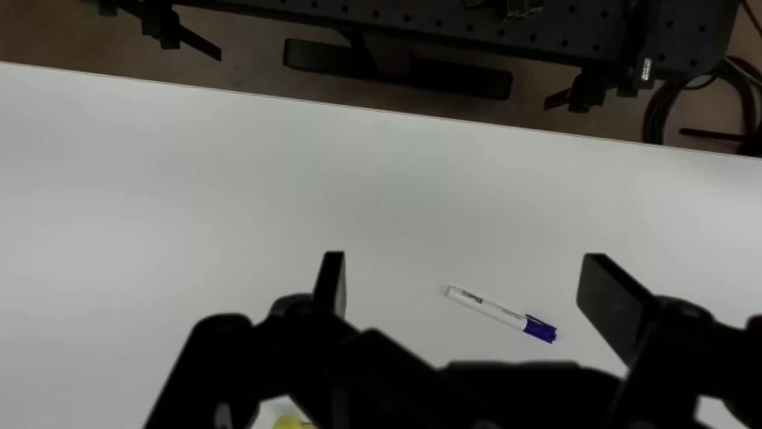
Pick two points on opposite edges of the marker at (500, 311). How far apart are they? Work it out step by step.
Physical span ~ 13.6 cm
Edge pixels: (448, 288), (556, 337)
Span in pixels = sqrt((556 - 448)**2 + (337 - 288)**2) = 119 px
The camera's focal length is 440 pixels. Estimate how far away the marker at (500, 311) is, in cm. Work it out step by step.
Depth = focal length * physical span / span in pixels = 440 * 13.6 / 119 = 50.3 cm
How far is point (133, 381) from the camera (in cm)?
55.4
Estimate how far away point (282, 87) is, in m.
1.20
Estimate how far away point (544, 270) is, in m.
0.50
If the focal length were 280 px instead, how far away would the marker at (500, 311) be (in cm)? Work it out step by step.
Depth = focal length * physical span / span in pixels = 280 * 13.6 / 119 = 32.0 cm
